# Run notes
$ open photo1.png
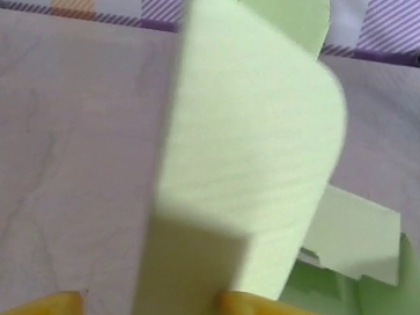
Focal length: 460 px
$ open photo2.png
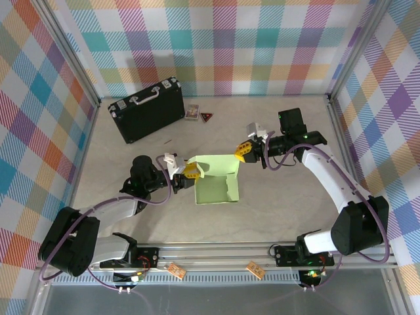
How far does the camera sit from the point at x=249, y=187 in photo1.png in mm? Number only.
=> 84
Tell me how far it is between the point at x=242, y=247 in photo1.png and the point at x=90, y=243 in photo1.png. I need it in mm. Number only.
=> 259
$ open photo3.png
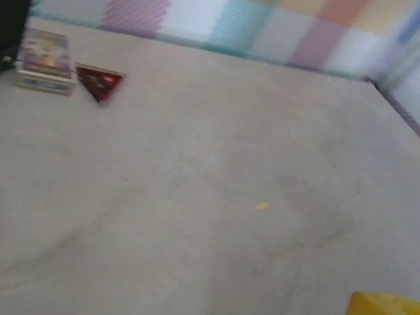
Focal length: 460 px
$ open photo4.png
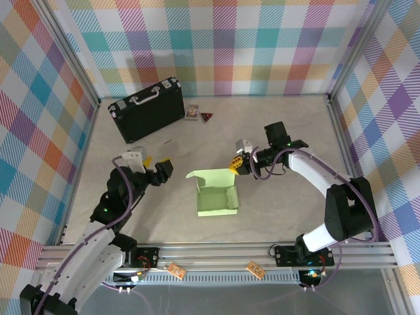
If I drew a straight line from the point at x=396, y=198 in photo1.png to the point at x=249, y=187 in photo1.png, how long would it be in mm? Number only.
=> 364
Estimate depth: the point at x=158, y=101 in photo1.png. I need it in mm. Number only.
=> 511
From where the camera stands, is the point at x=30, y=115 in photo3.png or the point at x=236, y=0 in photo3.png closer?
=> point at x=30, y=115 in photo3.png
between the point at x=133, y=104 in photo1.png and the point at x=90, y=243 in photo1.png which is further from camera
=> point at x=133, y=104 in photo1.png
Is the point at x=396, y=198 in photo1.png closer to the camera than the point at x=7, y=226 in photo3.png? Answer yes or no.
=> No.
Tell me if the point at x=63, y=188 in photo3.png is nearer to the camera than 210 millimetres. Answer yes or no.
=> No.
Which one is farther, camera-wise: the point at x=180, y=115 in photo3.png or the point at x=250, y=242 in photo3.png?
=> point at x=180, y=115 in photo3.png
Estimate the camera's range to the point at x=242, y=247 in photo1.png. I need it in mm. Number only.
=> 92
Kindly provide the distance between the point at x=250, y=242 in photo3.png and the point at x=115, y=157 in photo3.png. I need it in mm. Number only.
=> 152
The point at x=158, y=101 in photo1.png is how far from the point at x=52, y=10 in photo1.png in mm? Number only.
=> 420
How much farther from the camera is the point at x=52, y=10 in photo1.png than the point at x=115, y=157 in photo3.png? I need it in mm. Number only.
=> 364
